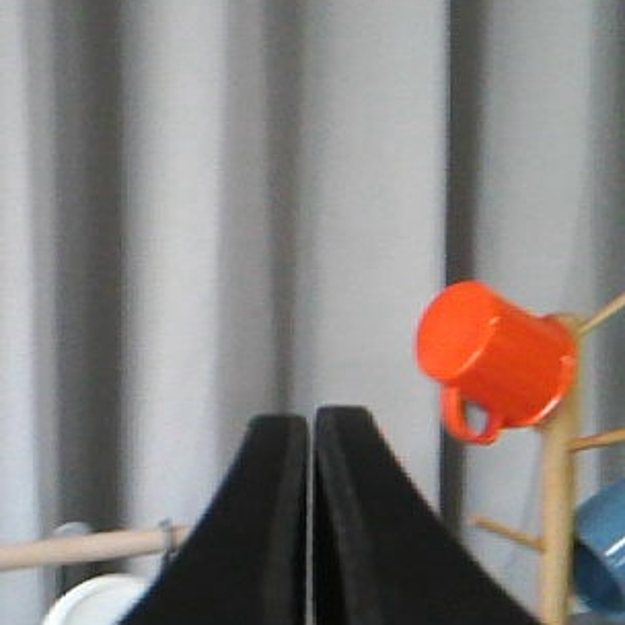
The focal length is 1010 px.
the cup near (504, 360), width
Measure in centimetres. Answer: ~9.0 cm
